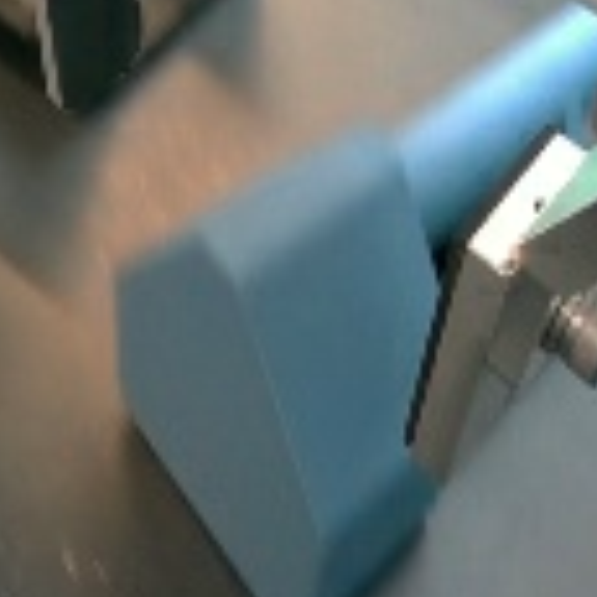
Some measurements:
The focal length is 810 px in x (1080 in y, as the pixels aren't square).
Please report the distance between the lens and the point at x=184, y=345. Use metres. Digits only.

0.151

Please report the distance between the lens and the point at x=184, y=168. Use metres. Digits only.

0.234

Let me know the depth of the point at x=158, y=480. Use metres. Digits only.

0.180

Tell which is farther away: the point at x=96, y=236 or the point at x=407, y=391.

point at x=96, y=236

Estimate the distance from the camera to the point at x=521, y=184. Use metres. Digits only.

0.112

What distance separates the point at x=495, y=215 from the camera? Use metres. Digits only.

0.111

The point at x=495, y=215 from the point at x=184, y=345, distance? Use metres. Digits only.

0.064

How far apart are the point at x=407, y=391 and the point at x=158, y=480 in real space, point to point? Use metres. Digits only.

0.062

